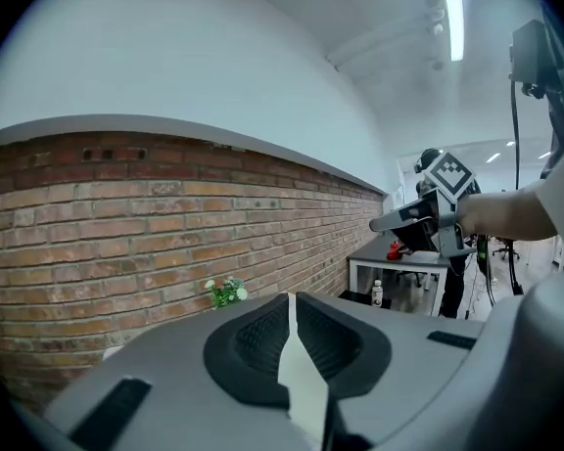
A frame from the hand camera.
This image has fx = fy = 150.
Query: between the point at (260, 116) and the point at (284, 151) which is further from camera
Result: the point at (284, 151)
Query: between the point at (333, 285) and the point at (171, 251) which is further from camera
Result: the point at (333, 285)
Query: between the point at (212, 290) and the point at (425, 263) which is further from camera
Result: the point at (425, 263)
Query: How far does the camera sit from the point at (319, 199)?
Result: 98 centimeters
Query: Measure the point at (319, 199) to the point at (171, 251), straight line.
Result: 88 centimeters
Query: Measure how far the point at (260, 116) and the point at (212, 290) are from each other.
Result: 68 centimeters
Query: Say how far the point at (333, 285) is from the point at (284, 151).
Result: 101 centimeters
